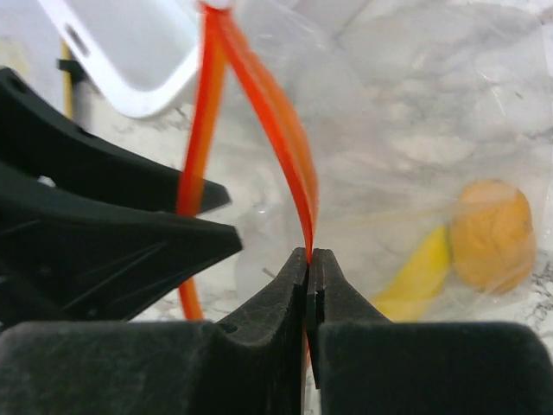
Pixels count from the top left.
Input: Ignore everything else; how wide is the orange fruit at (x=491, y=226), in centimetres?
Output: Close to 6.7cm.
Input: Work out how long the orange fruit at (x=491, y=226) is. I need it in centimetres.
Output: around 9.8cm
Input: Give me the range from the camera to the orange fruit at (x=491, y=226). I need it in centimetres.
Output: 31.8cm, roughly.
